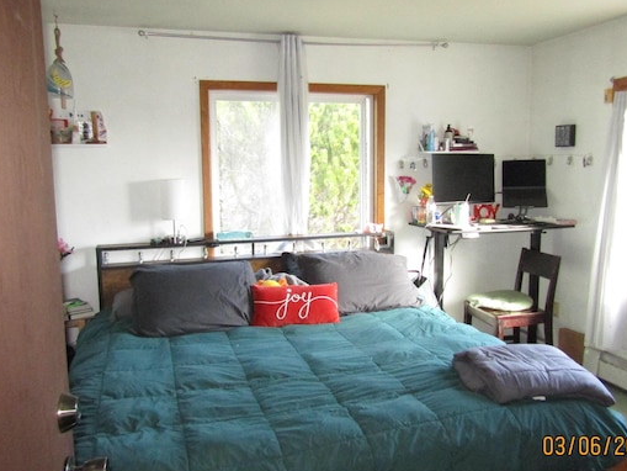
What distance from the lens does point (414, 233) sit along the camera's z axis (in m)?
4.30

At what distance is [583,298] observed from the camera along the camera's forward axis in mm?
4021

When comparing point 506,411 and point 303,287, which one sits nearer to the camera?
point 506,411

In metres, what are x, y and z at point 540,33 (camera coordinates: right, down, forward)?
(1.70, -1.51, 3.97)

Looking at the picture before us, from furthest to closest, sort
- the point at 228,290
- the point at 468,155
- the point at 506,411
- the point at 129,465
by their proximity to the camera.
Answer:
the point at 468,155
the point at 228,290
the point at 506,411
the point at 129,465

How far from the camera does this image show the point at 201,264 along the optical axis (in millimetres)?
3347

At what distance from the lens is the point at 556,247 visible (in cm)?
427

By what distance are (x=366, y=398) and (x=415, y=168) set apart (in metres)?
2.51

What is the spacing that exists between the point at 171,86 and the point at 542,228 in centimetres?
282

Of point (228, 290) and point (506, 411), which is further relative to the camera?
point (228, 290)

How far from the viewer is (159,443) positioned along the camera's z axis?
70.0 inches

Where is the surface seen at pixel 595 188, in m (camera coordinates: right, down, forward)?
(2.05, -0.34, 3.84)

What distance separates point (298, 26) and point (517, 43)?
6.25 feet

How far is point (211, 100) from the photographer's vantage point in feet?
12.5

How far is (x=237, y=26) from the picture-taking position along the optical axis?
11.8 feet

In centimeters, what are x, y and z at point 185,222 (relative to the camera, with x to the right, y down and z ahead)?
(-91, -9, 379)

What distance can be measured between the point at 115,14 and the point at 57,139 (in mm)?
870

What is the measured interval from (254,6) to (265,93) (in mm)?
816

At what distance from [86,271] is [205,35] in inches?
71.2

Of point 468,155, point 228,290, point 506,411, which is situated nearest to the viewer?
point 506,411

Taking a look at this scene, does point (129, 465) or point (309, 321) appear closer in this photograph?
point (129, 465)

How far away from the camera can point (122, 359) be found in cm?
256

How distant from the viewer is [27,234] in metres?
0.74
